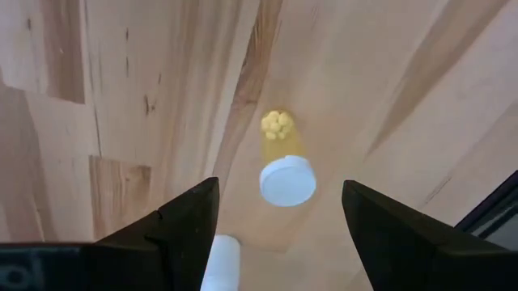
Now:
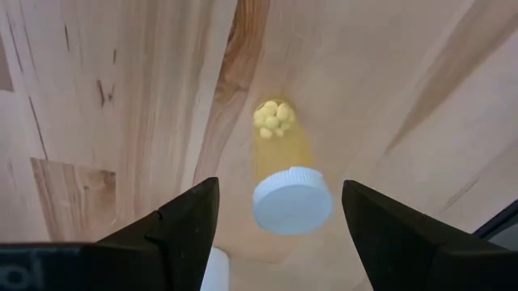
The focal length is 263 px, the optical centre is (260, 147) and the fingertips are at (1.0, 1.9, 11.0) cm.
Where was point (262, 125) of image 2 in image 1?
[268, 130]
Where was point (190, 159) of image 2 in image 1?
[211, 158]
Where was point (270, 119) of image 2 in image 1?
[274, 125]
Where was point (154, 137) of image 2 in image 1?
[184, 139]
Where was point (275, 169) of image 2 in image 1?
[276, 158]
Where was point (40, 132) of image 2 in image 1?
[98, 136]
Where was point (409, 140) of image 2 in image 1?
[390, 139]
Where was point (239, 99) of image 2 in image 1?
[250, 109]
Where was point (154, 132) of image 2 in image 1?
[184, 136]
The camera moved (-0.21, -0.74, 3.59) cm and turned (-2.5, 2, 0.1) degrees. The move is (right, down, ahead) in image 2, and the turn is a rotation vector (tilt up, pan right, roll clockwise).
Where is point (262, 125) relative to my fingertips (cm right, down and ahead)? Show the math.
Same point in image 1: (268, 130)
Lens distortion: small
Corrected for the turn = (268, 130) rotated by (2.5, -2, -0.1) degrees = (259, 118)
Shift in y = 118 - 125 = -7 px, too small to triangulate
Depth ≈ 12.6 cm
Right of the camera = (x - centre x) * depth / focal length = (262 - 260) * 12.6 / 263 = 0.1 cm
Down from the camera = (y - centre y) * depth / focal length = (125 - 147) * 12.6 / 263 = -1.1 cm
Offset = (right, down, depth) - fingertips = (0.1, -1.1, 12.6) - (1.0, 1.9, 11.0) = (-0.9, -3.0, 1.6) cm
Between the fingers? no
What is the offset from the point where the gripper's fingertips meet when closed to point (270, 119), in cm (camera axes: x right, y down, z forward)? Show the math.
Same point in image 1: (274, 125)
Lens distortion: small
Corrected for the turn = (274, 125) rotated by (2.5, -2, -0.1) degrees = (265, 113)
Shift in y = 113 - 119 = -6 px, too small to triangulate
Depth ≈ 12.3 cm
Right of the camera = (x - centre x) * depth / focal length = (270 - 260) * 12.3 / 263 = 0.5 cm
Down from the camera = (y - centre y) * depth / focal length = (119 - 147) * 12.3 / 263 = -1.3 cm
Offset = (right, down, depth) - fingertips = (0.5, -1.3, 12.3) - (1.0, 1.9, 11.0) = (-0.5, -3.2, 1.3) cm
Between the fingers? no
